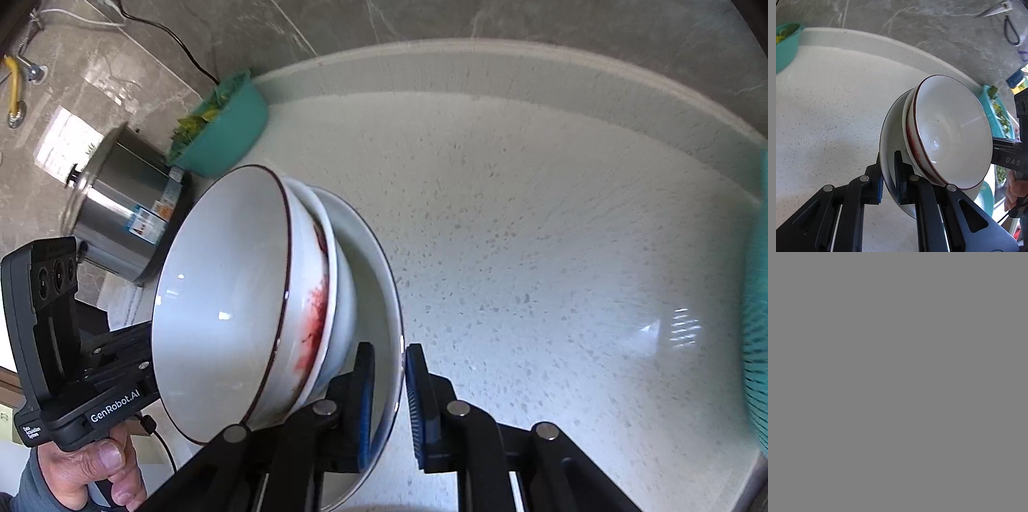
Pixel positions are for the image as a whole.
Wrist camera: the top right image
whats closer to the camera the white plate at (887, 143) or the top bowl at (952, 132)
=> the white plate
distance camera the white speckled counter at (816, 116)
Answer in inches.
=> 7.0 in
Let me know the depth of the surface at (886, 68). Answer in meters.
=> 0.290 m
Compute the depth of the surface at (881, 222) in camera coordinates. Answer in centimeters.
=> 15.2 cm
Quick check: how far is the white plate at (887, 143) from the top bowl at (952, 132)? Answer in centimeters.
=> 9.8 cm
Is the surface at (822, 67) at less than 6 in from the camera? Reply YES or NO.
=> NO
